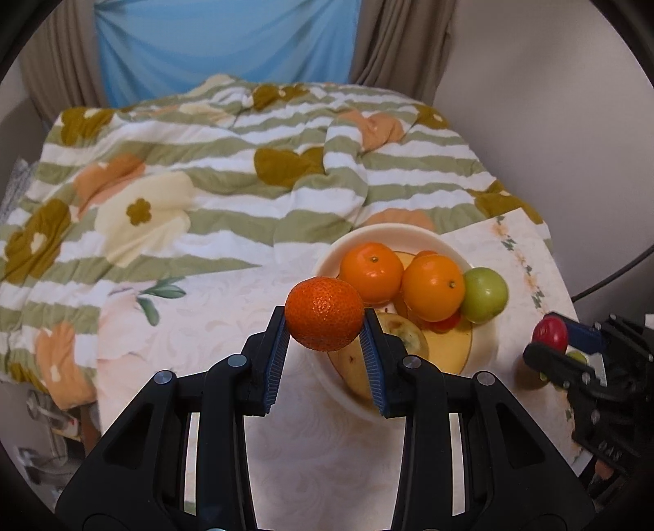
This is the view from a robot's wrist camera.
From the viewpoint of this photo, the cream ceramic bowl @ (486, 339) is 0.208 m away.
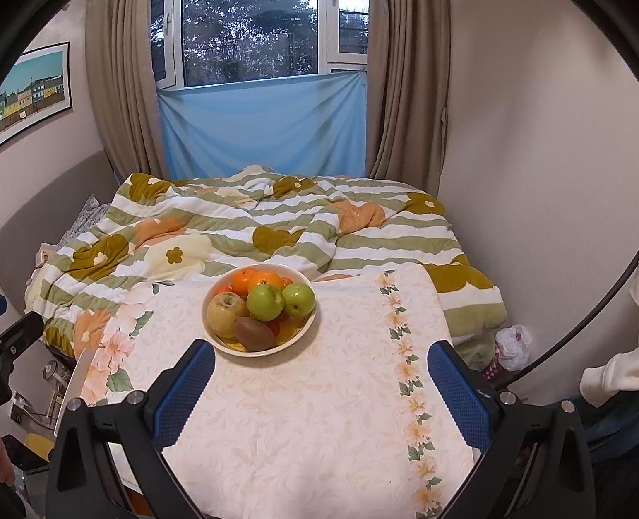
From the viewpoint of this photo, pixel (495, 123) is 0.724 m away.
